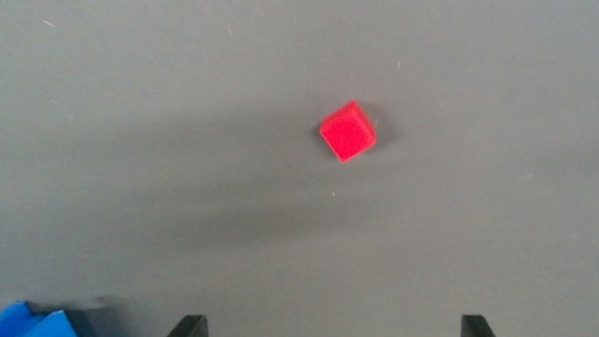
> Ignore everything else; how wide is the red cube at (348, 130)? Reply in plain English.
The estimated width of the red cube at (348, 130) is 4.1cm.
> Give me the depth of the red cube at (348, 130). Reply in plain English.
The camera sees the red cube at (348, 130) at a depth of 39.1cm.
